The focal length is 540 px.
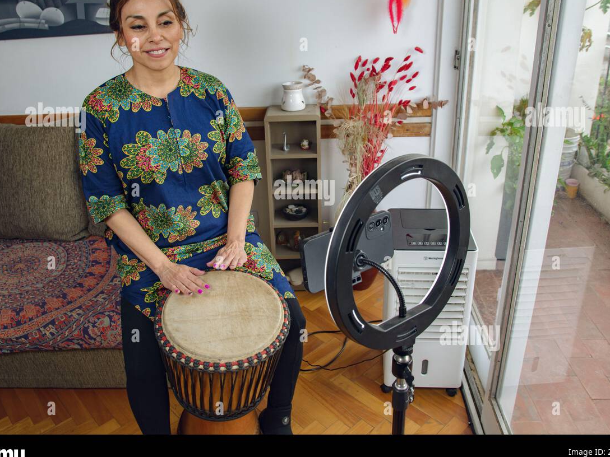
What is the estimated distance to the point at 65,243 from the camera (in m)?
2.50

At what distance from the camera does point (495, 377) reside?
1832 millimetres

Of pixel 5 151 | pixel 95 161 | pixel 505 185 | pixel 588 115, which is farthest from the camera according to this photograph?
pixel 5 151

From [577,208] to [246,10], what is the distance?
6.08 feet

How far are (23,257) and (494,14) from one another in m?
2.23

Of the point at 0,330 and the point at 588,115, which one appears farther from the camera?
the point at 0,330

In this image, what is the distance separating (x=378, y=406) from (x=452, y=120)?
4.71 feet

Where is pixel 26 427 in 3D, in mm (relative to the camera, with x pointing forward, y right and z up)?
(2029, -1029, -734)

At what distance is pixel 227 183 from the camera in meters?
1.87

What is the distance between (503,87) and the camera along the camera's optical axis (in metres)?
2.01

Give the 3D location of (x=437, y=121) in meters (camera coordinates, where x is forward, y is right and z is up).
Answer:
(2.70, 0.66, 0.54)

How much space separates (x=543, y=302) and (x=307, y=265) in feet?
3.25

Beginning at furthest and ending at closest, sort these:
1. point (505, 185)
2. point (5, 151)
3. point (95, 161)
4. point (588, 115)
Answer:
point (5, 151) → point (505, 185) → point (95, 161) → point (588, 115)

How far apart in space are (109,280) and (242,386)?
3.23 feet

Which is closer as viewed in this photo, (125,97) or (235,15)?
(125,97)

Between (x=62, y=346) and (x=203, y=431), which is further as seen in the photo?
(x=62, y=346)

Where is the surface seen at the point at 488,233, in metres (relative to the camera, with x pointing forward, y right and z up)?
(2.20, 0.74, -0.02)

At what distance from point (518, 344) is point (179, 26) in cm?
144

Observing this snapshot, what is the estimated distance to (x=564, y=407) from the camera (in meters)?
1.46

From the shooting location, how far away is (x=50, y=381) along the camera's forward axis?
217cm

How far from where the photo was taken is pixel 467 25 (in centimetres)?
244

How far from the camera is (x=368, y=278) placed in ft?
8.85

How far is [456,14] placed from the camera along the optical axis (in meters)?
2.51
